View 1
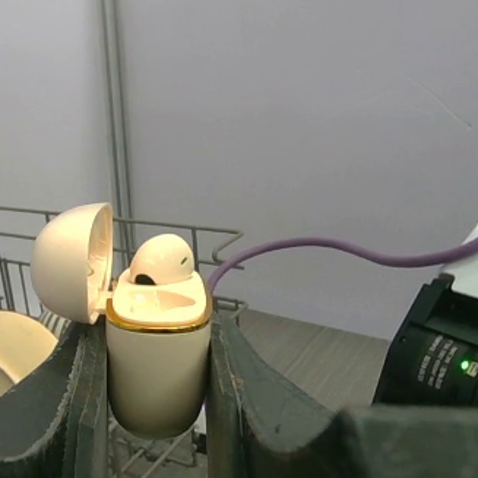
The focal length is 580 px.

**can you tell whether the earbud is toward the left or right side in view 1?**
Left

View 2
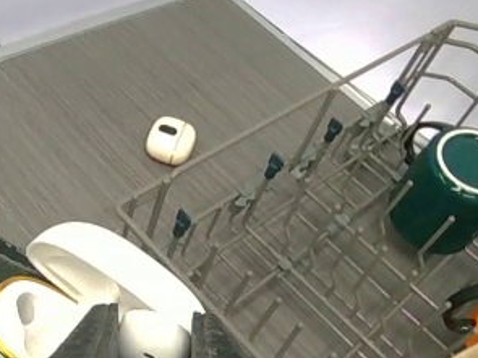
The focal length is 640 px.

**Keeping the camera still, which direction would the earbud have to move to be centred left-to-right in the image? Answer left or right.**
Right

